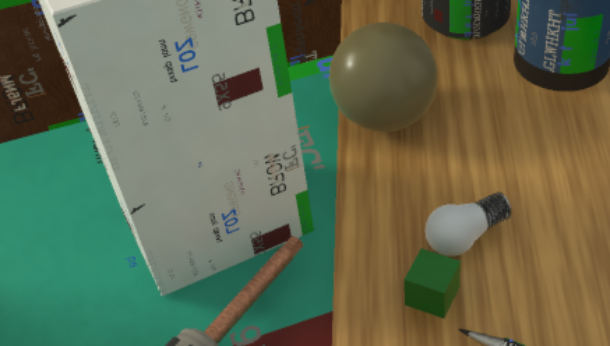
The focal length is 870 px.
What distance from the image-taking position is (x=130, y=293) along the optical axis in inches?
19.10

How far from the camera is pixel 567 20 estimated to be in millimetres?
519

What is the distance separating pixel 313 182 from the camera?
1.735 ft

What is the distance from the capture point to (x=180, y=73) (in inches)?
15.49

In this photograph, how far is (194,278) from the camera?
1.582 ft
